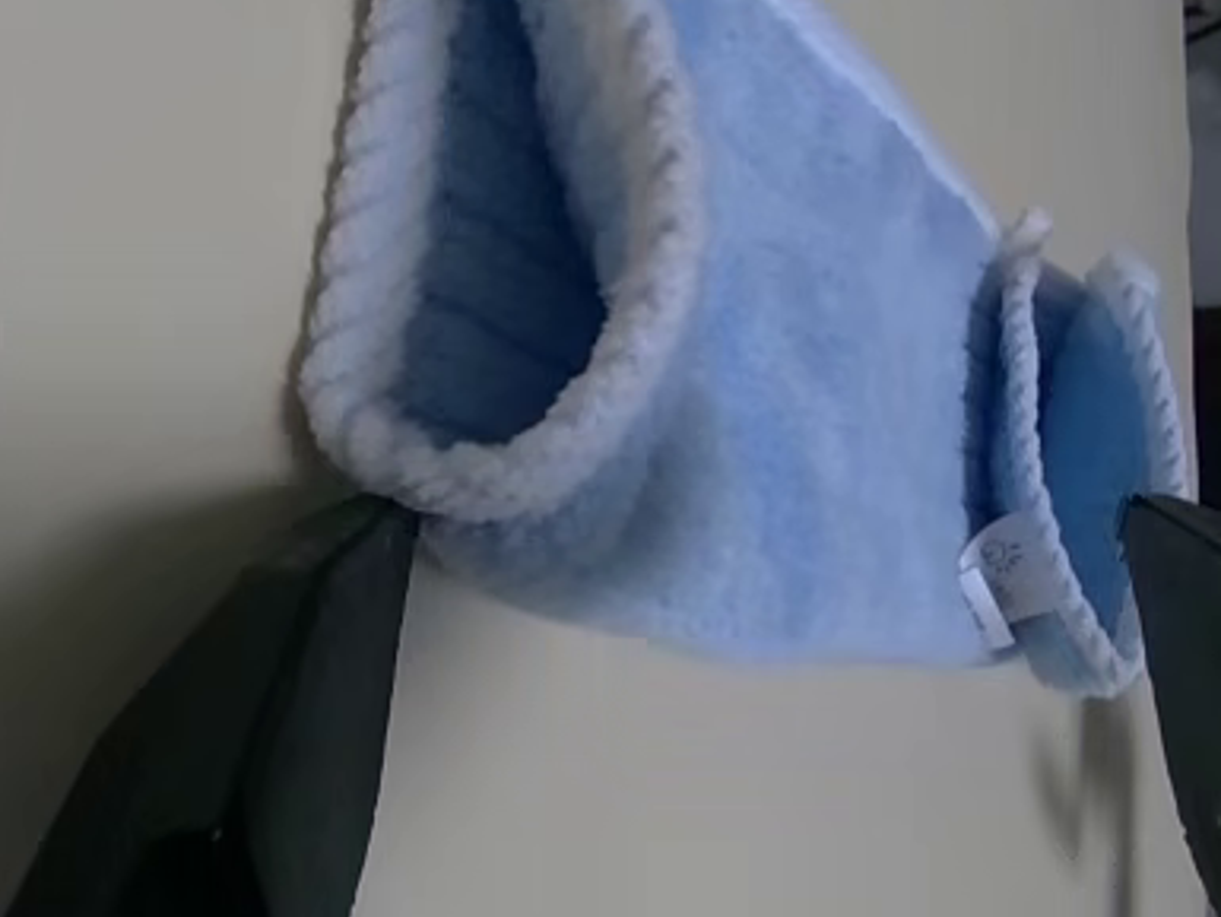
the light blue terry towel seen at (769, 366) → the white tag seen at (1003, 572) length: 11.8 cm
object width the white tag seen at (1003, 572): 1.9 cm
